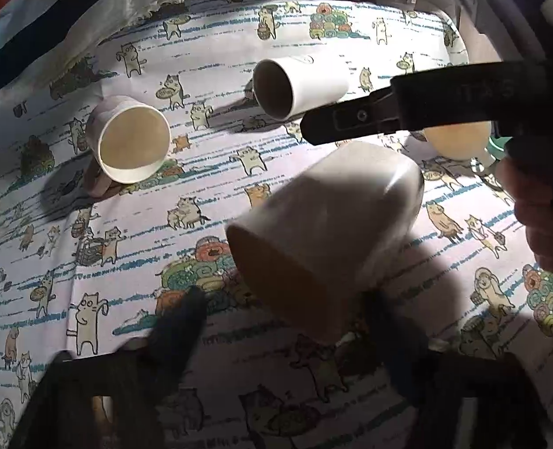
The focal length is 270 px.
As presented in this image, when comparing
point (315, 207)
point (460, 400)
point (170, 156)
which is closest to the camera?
point (460, 400)

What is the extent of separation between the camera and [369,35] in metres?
0.348

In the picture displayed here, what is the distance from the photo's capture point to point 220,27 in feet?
0.959

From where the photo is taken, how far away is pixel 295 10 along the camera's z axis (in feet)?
0.990

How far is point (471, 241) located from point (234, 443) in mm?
214

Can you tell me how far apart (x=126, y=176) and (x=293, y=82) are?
20.9 centimetres

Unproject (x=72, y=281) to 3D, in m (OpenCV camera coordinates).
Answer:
(-0.172, 0.048, 0.177)

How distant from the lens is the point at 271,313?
156mm

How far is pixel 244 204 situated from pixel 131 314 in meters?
0.124

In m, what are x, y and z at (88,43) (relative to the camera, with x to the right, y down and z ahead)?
(-0.199, -0.187, 0.185)

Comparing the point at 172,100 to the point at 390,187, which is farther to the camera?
the point at 172,100

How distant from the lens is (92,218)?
22.7cm

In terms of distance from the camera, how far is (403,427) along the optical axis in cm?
10.3

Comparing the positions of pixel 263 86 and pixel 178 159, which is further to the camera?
pixel 263 86

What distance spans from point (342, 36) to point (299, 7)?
85 millimetres

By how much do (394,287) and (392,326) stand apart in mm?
81

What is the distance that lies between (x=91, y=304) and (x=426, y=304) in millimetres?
236

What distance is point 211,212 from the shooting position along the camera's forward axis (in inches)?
8.65

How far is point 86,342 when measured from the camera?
0.142m

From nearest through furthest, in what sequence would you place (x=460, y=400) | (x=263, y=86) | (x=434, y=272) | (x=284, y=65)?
(x=460, y=400)
(x=434, y=272)
(x=284, y=65)
(x=263, y=86)

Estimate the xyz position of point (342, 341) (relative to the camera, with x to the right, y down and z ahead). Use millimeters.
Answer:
(37, 67, 140)

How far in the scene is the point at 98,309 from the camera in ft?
0.529

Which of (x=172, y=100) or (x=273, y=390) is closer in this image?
(x=273, y=390)
